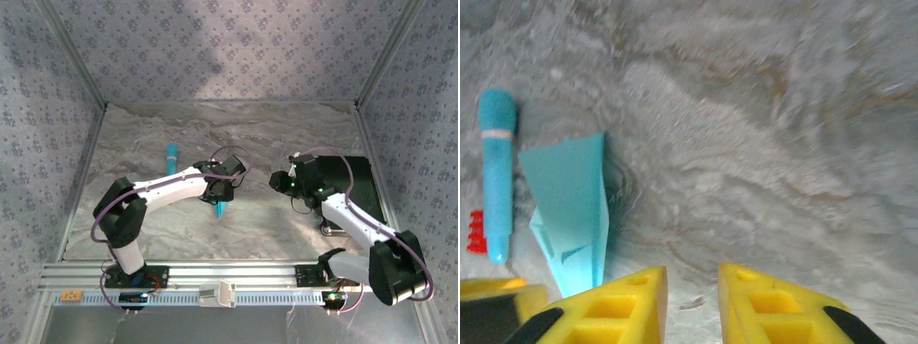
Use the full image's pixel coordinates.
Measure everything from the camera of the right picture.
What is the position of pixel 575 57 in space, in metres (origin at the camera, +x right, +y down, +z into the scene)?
(-0.139, -0.139, 0.337)

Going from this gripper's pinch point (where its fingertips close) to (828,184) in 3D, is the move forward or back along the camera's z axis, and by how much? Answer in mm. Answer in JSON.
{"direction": "forward", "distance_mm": 71}

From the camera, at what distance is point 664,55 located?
0.252 m

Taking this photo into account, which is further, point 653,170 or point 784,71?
point 653,170

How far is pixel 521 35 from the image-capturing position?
433 mm

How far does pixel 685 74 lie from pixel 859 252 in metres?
0.180

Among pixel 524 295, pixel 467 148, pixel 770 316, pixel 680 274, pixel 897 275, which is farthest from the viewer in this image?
pixel 467 148

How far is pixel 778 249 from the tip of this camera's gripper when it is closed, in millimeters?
101

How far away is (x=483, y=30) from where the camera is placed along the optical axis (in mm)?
535

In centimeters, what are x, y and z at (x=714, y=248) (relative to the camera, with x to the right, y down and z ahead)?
(1.8, 5.5, 20.3)

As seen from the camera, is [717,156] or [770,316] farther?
[717,156]

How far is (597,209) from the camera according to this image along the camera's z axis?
266 mm

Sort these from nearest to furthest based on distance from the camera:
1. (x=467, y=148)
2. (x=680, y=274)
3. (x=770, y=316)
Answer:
(x=770, y=316), (x=680, y=274), (x=467, y=148)

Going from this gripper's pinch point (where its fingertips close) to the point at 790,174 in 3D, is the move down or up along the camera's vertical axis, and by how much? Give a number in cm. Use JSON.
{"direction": "up", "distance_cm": 3.4}

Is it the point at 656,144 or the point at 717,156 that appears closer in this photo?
the point at 717,156

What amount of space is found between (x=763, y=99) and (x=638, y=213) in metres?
0.141

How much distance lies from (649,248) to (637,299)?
17.4cm

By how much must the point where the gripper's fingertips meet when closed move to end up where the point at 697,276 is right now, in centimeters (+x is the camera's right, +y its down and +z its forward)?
(0.4, 4.2, 11.5)

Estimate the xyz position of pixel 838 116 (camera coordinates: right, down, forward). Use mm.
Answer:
(88, -33, 165)

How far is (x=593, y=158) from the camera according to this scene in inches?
10.91

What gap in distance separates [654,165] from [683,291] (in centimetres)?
10.5

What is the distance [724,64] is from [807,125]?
8.1cm

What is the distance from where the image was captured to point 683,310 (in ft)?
0.695

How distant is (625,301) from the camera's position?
71 mm

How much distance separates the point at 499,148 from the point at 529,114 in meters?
0.060

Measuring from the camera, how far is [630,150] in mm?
264

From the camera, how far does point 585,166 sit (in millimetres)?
274
